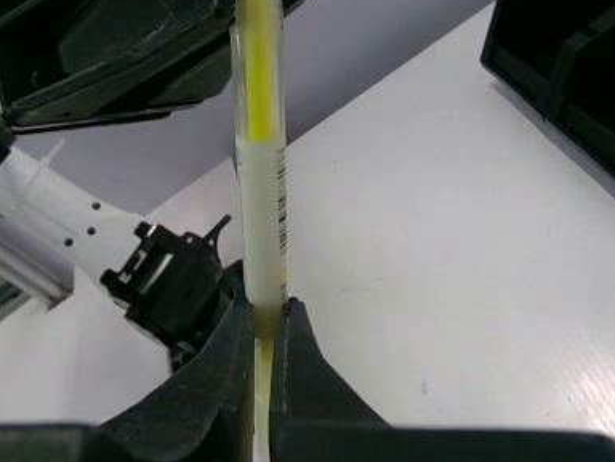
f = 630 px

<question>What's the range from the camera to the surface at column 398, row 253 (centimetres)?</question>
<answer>55.5 centimetres</answer>
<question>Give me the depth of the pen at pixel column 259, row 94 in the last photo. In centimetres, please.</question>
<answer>12.1 centimetres</answer>
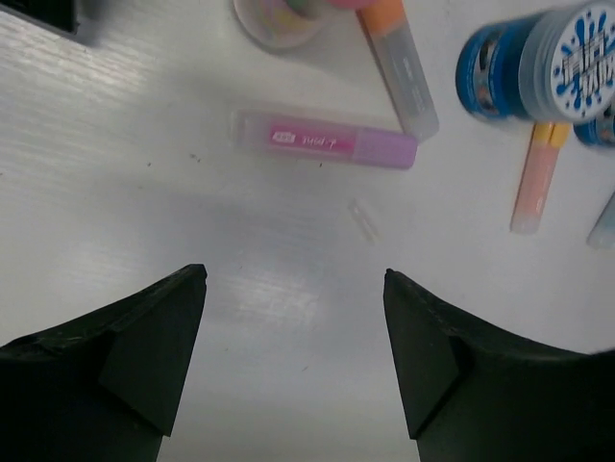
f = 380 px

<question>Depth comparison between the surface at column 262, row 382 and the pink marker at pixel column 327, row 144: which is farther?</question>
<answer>The surface at column 262, row 382</answer>
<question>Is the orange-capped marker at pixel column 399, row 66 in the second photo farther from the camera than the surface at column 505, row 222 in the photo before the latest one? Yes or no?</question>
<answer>No</answer>
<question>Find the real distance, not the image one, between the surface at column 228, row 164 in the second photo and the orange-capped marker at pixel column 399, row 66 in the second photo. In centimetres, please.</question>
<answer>11.9 centimetres</answer>
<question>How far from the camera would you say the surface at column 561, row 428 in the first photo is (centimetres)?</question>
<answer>38.7 centimetres</answer>
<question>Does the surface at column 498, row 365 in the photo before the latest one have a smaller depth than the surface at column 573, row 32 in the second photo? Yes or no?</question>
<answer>No</answer>
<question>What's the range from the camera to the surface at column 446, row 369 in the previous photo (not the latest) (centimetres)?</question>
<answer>45.9 centimetres</answer>
